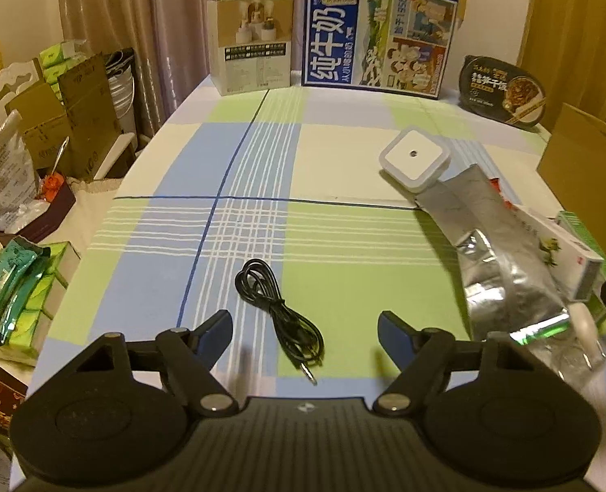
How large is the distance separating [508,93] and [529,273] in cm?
49.2

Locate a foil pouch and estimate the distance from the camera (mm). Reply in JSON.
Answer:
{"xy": [495, 263], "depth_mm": 189}

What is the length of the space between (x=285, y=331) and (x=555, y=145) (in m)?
0.45

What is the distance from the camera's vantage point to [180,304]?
20.9 centimetres

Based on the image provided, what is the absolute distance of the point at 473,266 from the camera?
200mm

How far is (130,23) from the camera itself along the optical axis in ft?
3.18

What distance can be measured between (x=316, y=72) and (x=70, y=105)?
79.9cm

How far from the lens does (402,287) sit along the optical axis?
8.91 inches

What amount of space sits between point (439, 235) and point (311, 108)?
299 millimetres

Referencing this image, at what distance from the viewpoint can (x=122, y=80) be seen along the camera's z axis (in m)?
1.01

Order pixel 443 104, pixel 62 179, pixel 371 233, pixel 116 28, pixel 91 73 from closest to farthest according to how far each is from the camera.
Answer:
1. pixel 371 233
2. pixel 443 104
3. pixel 62 179
4. pixel 91 73
5. pixel 116 28

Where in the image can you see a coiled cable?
[279,304]

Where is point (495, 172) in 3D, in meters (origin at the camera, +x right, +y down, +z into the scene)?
(0.270, -0.102, 0.355)

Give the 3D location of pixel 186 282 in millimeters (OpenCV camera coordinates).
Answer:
(-90, 29, 222)

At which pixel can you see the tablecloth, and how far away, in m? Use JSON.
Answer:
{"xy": [247, 166], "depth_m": 0.330}

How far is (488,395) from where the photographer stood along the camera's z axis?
55mm

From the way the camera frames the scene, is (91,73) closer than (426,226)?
No

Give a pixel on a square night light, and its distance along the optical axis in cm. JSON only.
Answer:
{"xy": [414, 158], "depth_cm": 29.1}

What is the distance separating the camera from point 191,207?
281mm

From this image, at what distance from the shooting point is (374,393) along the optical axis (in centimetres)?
16.9
